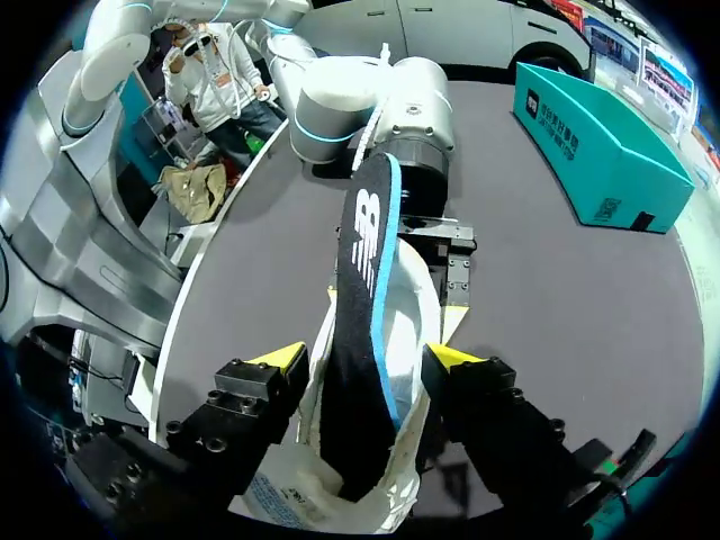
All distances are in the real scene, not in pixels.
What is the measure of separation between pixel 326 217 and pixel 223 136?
1.278 meters

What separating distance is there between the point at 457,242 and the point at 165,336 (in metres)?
0.466

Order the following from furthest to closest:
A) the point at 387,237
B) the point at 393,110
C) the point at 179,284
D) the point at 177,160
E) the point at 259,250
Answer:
1. the point at 177,160
2. the point at 179,284
3. the point at 259,250
4. the point at 393,110
5. the point at 387,237

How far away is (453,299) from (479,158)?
0.919ft

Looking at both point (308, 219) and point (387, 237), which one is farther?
point (308, 219)

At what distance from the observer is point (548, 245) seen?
0.233m

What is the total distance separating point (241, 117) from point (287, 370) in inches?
55.15

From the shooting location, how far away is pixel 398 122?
0.219 metres

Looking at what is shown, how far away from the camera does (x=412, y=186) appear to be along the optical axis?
17.3 centimetres

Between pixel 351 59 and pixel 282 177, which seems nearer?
pixel 351 59

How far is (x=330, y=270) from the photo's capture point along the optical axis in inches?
11.24

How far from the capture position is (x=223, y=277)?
0.327 meters

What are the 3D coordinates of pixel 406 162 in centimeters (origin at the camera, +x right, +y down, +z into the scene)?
(2.9, -6.7, 15.5)

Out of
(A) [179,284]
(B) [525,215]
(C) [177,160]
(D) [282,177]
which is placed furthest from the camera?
(C) [177,160]

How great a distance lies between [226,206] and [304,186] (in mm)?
197

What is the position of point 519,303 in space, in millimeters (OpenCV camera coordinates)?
(161, 46, 210)

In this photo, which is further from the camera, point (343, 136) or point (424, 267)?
point (343, 136)

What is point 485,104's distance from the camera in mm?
459

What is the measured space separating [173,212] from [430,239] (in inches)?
45.87

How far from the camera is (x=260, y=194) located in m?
0.421

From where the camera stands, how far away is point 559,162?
269 millimetres

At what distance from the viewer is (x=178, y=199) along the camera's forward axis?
4.362ft

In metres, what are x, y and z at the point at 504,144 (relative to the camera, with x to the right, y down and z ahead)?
(0.260, -0.214, 0.353)
